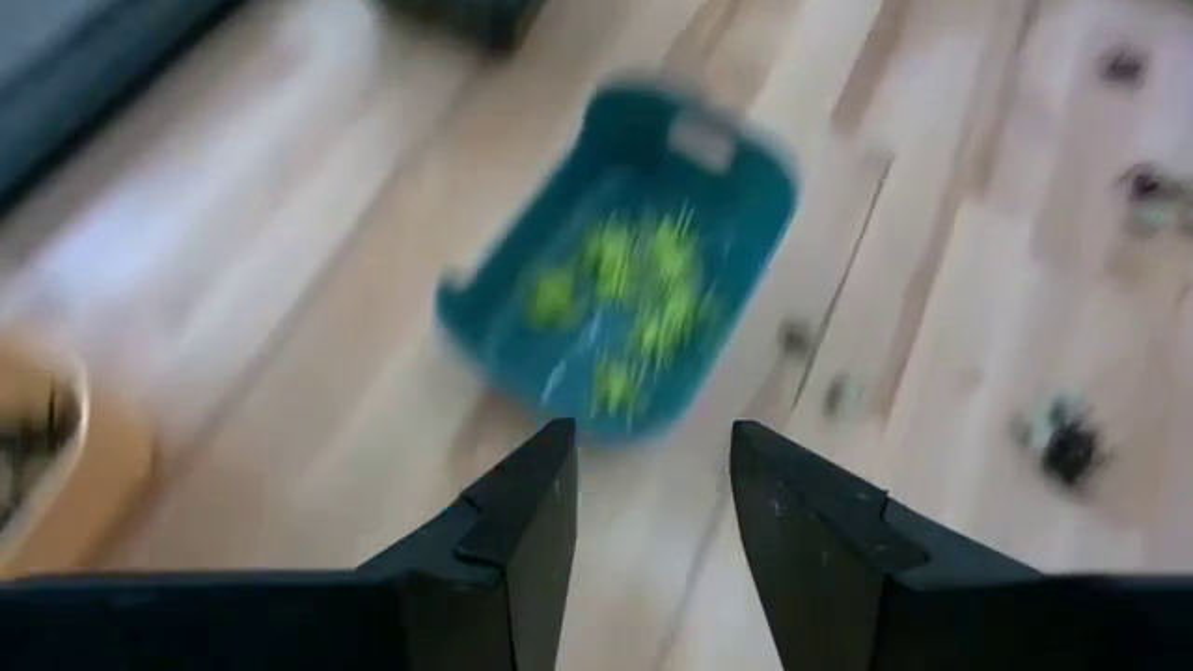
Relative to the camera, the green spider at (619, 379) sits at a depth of 273 mm.
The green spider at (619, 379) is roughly 20 mm across.
